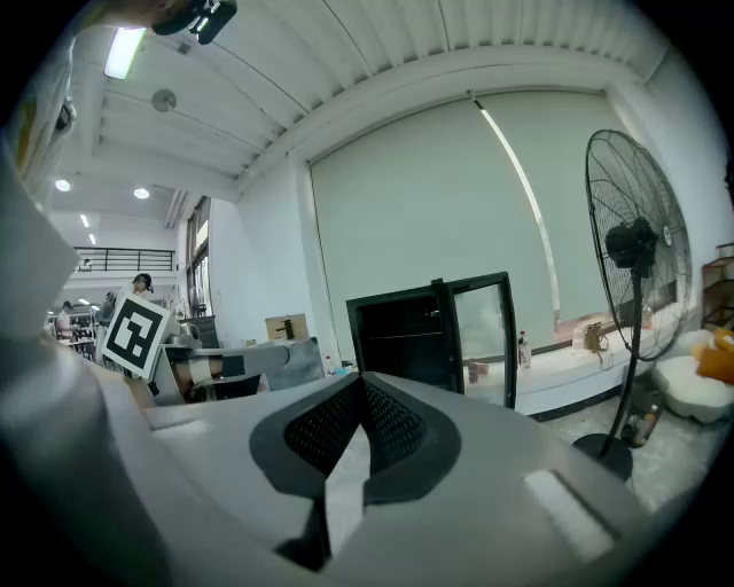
How far from the camera would you say the surface at (374, 227) is? No need to be exact.
roughly 129 cm
in the picture how much farther away the surface at (443, 265) is than the surface at (457, 376)
No need to be exact.
roughly 63 cm
Tell me the distance between the camera and the surface at (403, 251). No need to be exact.
roughly 121 cm
Between the surface at (305, 346) and the surface at (461, 231), what's closest to the camera?
the surface at (461, 231)
Not the pixel distance, the real one: how far is the surface at (374, 227) from the surface at (305, 346)? No need to be exact.
roughly 104 cm
